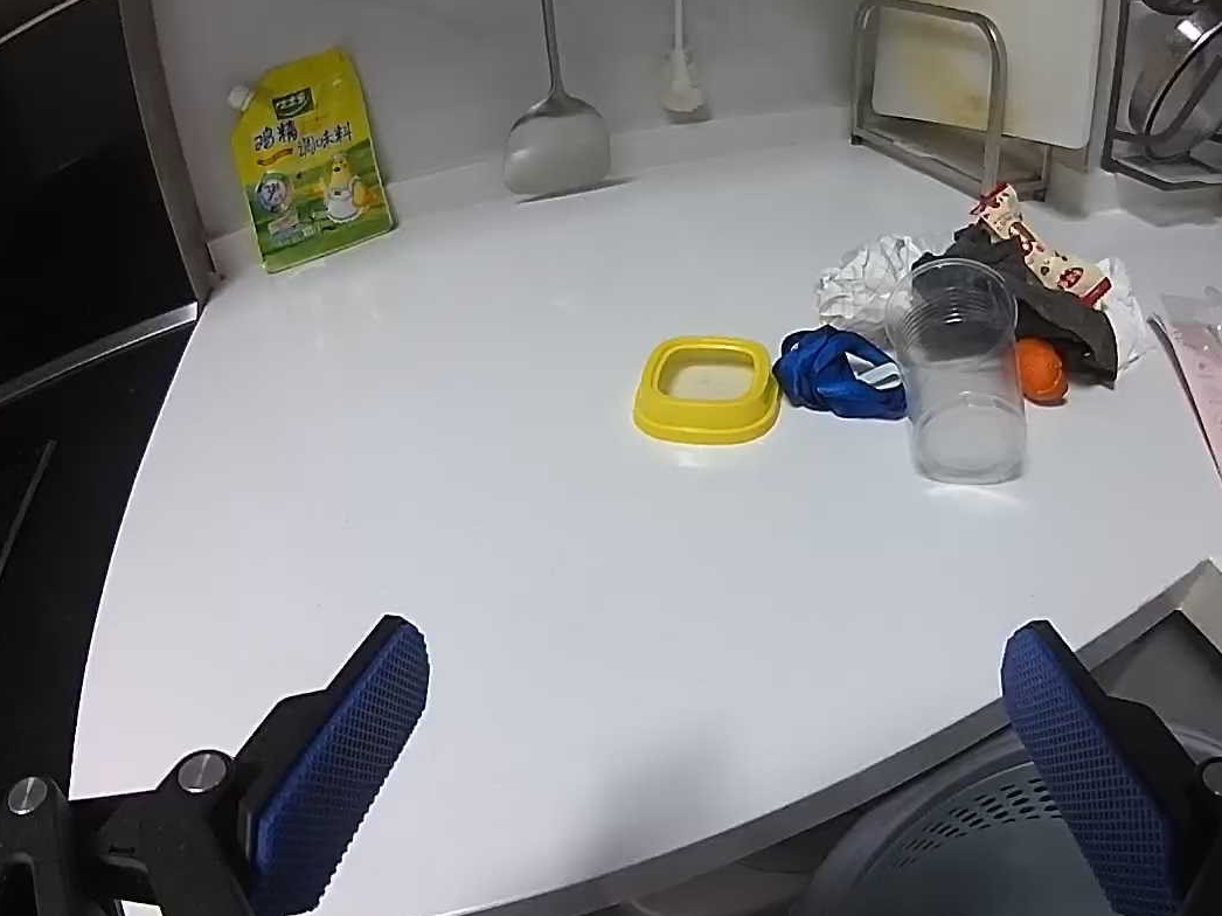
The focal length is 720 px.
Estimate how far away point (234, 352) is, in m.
0.428
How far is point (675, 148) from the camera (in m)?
0.670
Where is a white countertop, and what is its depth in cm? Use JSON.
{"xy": [481, 528], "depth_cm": 29.2}
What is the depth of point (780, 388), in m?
0.360
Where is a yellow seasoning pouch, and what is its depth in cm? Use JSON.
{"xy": [314, 161], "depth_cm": 51.7}
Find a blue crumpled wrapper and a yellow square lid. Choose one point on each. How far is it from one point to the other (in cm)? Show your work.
Blue crumpled wrapper: at (833, 370), depth ≈ 33.8 cm
Yellow square lid: at (709, 389), depth ≈ 36.3 cm
Difference in the image plane ≈ 6.0 cm
Depth difference = 36.3 - 33.8 = 2.5 cm
Distance = sqrt(difference in the image plane^2 + depth difference^2) = sqrt(6.0^2 + 2.5^2) = 6.5 cm
